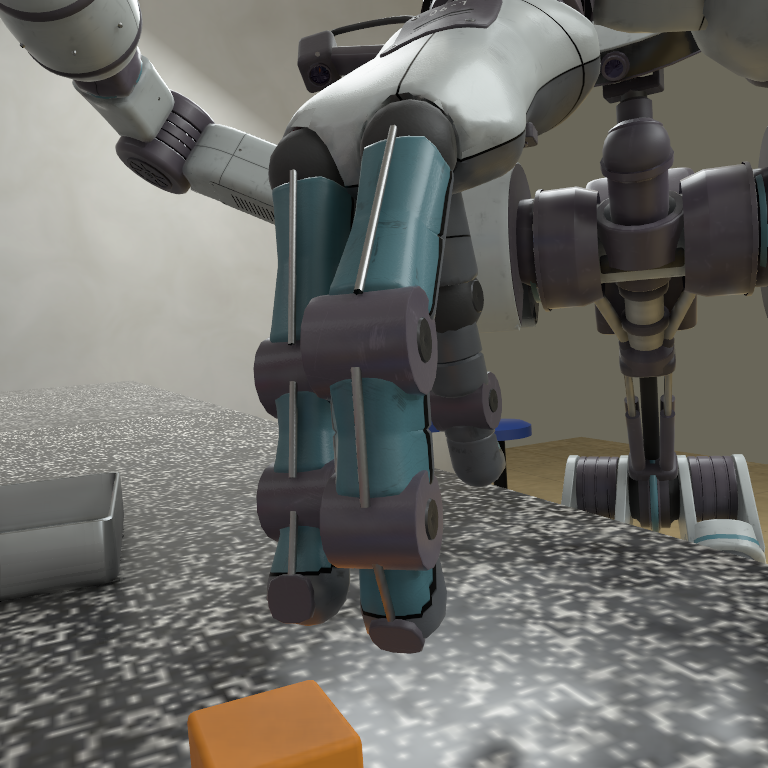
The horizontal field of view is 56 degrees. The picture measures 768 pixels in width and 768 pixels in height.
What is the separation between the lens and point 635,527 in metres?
0.41

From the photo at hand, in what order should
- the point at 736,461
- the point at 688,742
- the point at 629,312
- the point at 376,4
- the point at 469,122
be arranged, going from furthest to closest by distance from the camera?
the point at 376,4 → the point at 736,461 → the point at 629,312 → the point at 688,742 → the point at 469,122

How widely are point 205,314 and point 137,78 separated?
3.00 m

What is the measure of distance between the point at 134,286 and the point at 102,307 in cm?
19.1

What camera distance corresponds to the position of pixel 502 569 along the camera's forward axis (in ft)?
1.17

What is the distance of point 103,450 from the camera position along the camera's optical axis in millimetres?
910

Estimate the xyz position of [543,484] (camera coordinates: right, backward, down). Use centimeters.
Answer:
(98.5, -441.9, 62.1)

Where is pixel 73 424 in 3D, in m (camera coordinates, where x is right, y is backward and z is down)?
(-0.562, -1.296, 0.073)

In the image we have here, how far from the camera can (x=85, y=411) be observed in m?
1.59

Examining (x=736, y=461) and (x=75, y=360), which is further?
(x=75, y=360)

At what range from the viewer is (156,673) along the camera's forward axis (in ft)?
0.88

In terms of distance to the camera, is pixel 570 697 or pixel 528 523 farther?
pixel 528 523

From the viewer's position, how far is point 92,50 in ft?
2.54

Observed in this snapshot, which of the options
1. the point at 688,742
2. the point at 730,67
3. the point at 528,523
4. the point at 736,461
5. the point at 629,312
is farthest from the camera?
the point at 736,461

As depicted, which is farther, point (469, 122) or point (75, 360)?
point (75, 360)

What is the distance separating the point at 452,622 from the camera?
29.5 centimetres

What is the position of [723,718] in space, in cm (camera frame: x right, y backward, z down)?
(10.1, -21.2, 9.9)

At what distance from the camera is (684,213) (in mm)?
792

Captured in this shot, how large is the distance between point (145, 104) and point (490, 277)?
50.7cm

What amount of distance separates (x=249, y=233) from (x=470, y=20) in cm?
384.7

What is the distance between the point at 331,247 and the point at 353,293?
1.63 inches

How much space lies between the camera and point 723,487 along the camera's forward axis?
43.06 inches

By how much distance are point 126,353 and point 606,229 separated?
325.6cm
